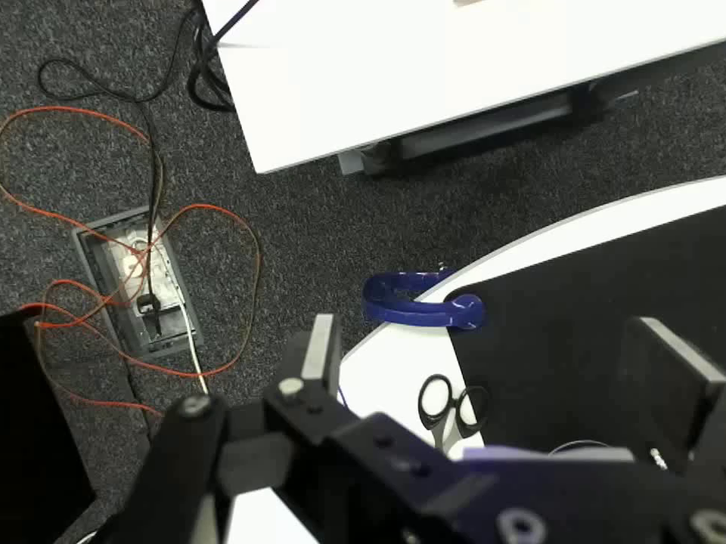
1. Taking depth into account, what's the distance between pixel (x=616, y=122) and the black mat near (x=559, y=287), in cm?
83.0cm
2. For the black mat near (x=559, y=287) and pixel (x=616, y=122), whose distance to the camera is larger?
pixel (x=616, y=122)
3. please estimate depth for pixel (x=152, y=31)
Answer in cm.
110.2cm
